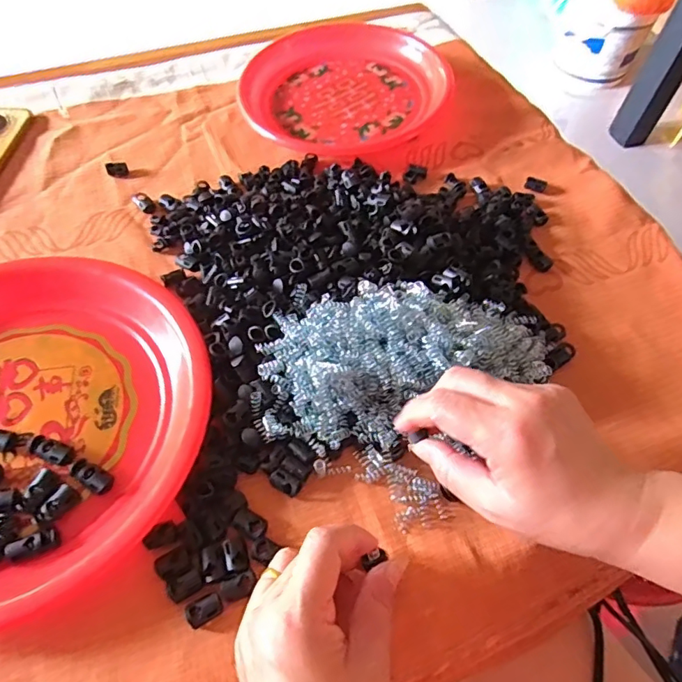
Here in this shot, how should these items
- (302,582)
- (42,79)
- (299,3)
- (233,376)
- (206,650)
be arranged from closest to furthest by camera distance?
(302,582) → (206,650) → (233,376) → (42,79) → (299,3)

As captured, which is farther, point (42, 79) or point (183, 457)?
point (42, 79)

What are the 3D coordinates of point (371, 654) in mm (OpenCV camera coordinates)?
(15, 152, 243)

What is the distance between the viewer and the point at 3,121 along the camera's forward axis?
1.722ft

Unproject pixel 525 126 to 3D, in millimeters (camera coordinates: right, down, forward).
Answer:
(203, -236, 551)

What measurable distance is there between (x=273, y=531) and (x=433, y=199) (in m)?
0.324

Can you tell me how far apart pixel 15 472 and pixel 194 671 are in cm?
17.2

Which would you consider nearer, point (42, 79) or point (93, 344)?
point (93, 344)

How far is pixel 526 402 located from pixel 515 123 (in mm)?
416

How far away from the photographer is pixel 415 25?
0.654m

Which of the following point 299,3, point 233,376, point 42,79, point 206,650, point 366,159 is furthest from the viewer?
point 299,3

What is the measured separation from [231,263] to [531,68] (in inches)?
60.25

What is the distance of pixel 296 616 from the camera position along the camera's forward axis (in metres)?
0.232

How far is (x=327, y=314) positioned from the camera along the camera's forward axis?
0.346m

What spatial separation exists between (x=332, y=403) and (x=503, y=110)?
420 millimetres

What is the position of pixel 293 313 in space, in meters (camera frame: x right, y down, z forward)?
(-0.034, -0.020, 0.359)

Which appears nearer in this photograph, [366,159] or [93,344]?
[93,344]

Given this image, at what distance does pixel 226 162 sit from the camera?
50.6 centimetres

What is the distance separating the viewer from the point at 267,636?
23.7 centimetres

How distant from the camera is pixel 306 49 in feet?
1.847

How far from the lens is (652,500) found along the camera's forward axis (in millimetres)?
240

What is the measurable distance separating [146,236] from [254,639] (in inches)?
13.53

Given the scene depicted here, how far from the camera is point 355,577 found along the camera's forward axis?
0.954ft
